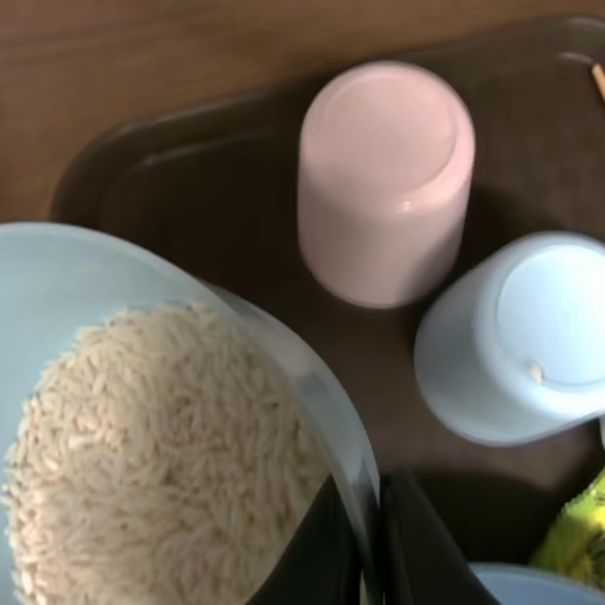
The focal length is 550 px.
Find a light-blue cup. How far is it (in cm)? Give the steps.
Pixel: (536, 336)
Edge pixels: (491, 257), (574, 422)
Apparent size = √((574 - 491)² + (422 - 257)²) = 185 px
True size ≈ 5.5 cm
Distance = focal length × true size / apparent size = 550 × 5.5 / 185 = 16.4 cm
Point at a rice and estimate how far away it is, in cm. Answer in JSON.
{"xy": [167, 468], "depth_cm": 13.9}
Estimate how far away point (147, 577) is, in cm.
13.4
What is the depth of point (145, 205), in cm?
25.5
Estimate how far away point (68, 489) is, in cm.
14.0
